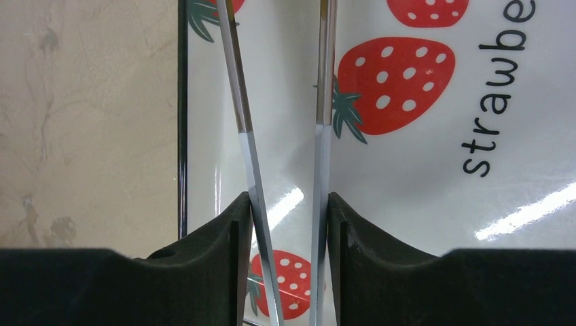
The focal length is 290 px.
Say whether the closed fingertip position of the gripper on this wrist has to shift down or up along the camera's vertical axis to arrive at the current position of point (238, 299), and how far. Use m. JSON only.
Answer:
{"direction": "down", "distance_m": 0.030}

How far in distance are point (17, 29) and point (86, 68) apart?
7.7cm

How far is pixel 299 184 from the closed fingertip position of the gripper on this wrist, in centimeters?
2.3

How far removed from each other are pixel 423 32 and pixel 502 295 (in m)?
0.132

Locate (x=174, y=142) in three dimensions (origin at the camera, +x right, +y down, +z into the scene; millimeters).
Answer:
(-81, -17, 200)

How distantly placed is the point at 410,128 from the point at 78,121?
24.4 centimetres

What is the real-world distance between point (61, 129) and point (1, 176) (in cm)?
11.4

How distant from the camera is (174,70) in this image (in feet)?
0.615

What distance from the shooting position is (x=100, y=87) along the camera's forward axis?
0.699ft

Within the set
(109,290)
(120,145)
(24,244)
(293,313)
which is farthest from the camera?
(24,244)

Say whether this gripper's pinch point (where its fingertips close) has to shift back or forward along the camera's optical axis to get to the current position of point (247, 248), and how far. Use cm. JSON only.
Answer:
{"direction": "back", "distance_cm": 2.8}

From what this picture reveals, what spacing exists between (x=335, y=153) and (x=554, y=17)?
106 millimetres

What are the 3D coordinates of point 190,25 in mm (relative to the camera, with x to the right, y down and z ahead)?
(-57, -79, 162)

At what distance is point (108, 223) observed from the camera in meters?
0.245

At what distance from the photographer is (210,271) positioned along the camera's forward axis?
2.70 inches

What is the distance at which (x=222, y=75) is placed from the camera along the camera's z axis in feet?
0.560

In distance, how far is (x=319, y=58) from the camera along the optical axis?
0.150 metres

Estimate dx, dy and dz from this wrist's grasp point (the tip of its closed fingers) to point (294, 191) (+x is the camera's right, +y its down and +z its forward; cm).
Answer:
(0.2, -0.2, 2.4)

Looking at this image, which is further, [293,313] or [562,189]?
[293,313]

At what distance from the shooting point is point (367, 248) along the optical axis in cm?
7.9

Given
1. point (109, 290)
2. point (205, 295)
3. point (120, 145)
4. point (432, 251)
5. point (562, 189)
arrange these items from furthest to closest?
point (120, 145) > point (432, 251) > point (562, 189) > point (205, 295) > point (109, 290)

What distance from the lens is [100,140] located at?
0.740ft

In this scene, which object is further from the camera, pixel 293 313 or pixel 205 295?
pixel 293 313

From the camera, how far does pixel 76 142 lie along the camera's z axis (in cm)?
23.5

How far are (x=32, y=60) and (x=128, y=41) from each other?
0.104 m

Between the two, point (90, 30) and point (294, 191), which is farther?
point (90, 30)

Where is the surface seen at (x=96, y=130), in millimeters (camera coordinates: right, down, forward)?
(-153, -28, 225)
